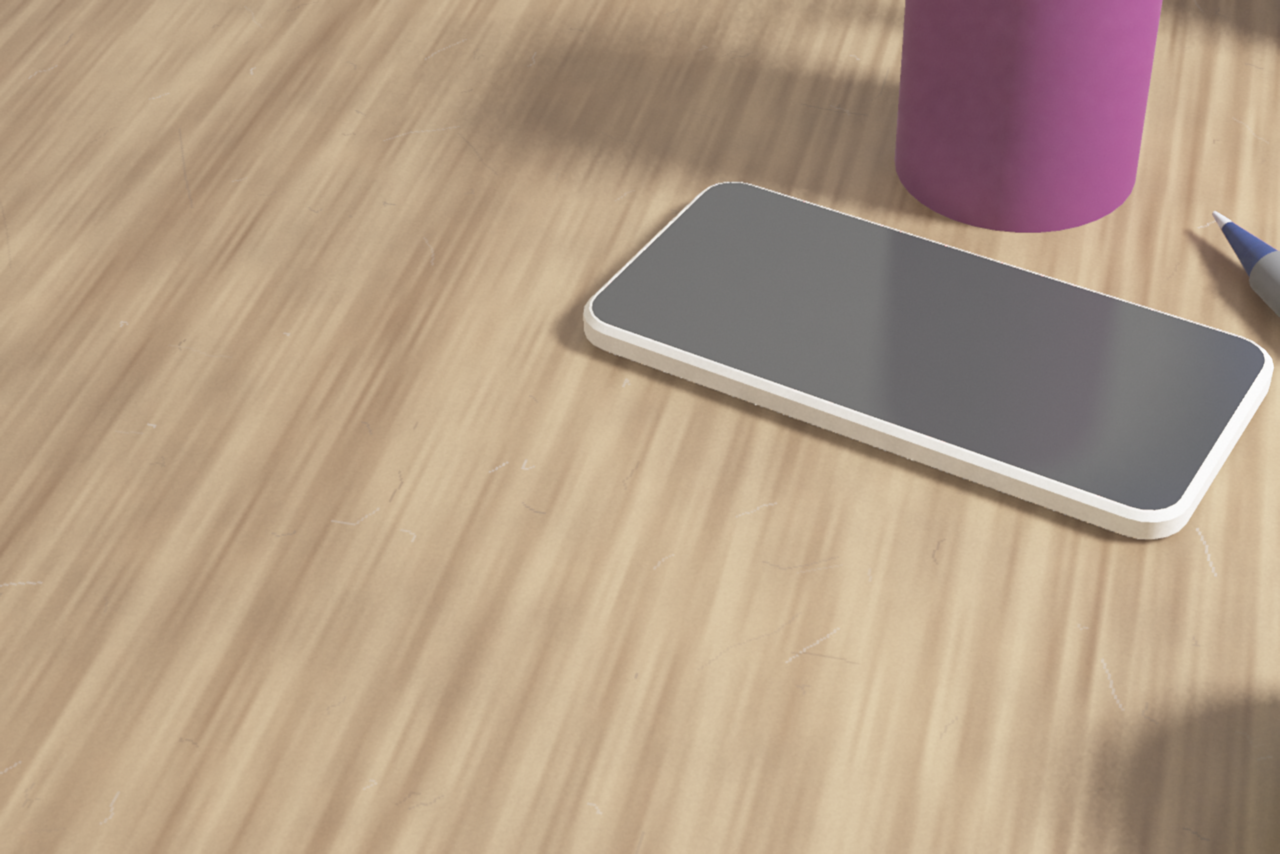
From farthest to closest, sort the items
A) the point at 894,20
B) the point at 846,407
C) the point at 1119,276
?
1. the point at 894,20
2. the point at 1119,276
3. the point at 846,407

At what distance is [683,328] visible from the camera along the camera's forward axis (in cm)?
54.5

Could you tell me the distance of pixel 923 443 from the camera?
1.680 feet

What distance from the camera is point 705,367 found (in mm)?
535

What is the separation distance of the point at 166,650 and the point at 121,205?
0.572 ft

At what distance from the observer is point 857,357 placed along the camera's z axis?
0.535 metres

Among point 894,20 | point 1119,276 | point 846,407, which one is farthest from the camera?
point 894,20

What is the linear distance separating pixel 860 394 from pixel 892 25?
19.0 centimetres

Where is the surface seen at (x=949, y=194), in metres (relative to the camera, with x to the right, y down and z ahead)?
(0.081, -0.061, 0.591)

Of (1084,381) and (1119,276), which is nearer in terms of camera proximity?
(1084,381)

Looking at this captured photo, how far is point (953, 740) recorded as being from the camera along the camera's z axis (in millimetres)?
451

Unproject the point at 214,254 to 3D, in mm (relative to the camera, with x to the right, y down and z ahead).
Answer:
(-111, -45, 587)

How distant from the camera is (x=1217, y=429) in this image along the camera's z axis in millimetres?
513

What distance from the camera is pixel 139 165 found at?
621mm

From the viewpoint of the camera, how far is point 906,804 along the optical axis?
0.438m

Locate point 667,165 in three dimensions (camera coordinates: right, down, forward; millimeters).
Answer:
(8, -72, 617)

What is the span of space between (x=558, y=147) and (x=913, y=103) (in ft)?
0.333

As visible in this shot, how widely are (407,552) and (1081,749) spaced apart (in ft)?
0.499

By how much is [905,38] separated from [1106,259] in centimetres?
7.8

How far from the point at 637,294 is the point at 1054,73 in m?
0.117

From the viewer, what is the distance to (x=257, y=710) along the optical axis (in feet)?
1.509

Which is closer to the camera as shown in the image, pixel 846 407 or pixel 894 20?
pixel 846 407

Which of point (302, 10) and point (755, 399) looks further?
point (302, 10)
